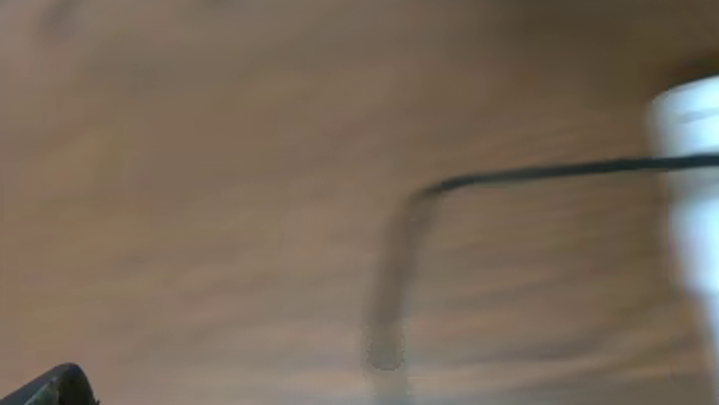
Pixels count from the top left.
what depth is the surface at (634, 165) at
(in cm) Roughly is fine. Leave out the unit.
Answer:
35
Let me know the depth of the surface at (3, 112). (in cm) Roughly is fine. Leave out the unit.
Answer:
41
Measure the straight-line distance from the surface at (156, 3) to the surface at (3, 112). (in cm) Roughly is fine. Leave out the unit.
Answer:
11
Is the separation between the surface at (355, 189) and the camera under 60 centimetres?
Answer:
yep
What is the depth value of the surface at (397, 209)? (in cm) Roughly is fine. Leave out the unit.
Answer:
36
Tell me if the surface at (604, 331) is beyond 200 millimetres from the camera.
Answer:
yep
